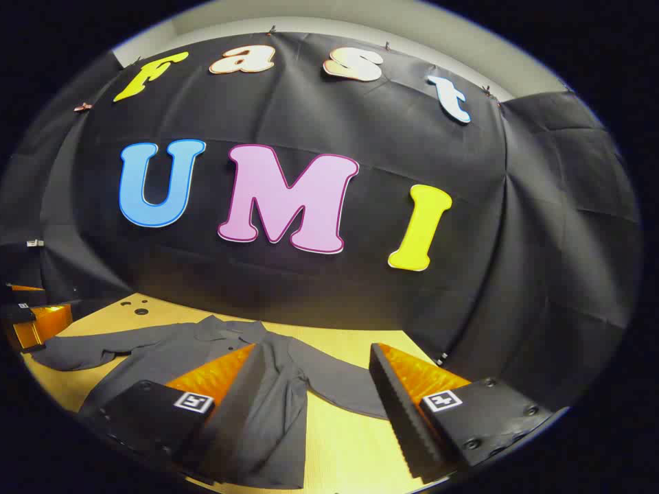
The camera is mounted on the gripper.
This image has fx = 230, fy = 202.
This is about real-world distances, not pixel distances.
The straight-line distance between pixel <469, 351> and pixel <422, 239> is 53.9 cm.
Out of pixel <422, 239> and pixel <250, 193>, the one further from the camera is pixel <422, 239>.
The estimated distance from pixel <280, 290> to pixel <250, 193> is 34.1 cm.
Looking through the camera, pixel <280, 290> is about 65.5 cm away.
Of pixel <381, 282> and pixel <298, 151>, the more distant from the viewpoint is pixel <381, 282>.
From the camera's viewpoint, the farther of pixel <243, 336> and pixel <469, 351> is pixel <469, 351>.
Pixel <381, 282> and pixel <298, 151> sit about 51.3 cm from each other.
